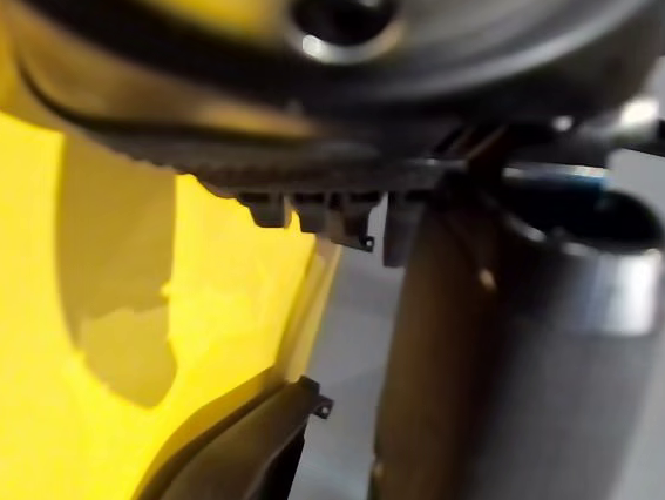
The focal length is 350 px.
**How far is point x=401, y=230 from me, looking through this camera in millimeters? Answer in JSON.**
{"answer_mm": 104}

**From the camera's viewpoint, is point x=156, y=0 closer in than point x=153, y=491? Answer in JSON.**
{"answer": true}

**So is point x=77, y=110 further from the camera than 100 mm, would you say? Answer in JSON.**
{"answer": false}

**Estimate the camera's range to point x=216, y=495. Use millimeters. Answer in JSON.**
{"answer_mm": 146}

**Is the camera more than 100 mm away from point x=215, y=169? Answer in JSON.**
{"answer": false}

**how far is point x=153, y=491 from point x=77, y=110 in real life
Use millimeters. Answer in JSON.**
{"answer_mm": 146}

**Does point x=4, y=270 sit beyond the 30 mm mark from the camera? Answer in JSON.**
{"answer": true}

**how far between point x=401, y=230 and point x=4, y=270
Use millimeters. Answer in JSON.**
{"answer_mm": 91}

